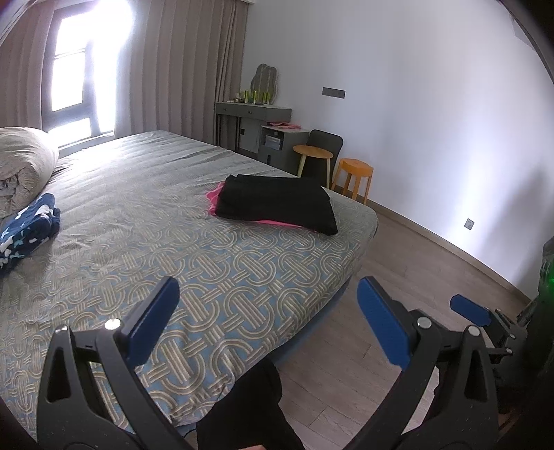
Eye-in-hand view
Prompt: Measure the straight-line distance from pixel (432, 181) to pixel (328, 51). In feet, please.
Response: 5.7 feet

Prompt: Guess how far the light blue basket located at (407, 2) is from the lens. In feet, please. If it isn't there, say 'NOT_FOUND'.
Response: NOT_FOUND

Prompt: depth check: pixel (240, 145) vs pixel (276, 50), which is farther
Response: pixel (240, 145)

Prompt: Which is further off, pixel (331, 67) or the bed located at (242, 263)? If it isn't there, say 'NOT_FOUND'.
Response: pixel (331, 67)

